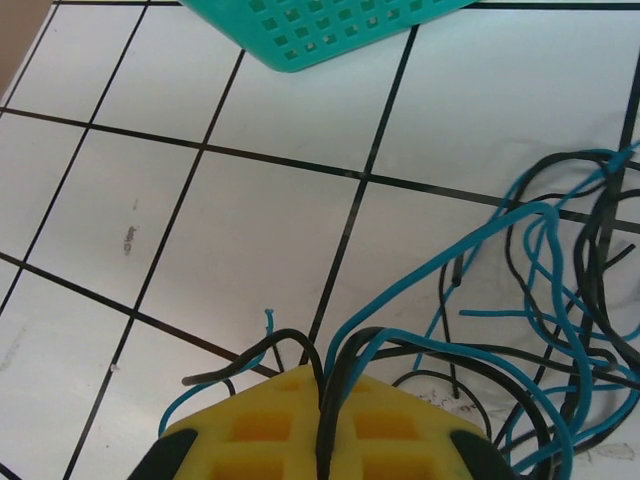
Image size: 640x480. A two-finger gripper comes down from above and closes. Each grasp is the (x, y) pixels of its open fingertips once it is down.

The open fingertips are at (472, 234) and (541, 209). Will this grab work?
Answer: No

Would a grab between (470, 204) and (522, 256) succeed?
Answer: Yes

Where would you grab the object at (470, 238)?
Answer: [[402, 235], [464, 304]]

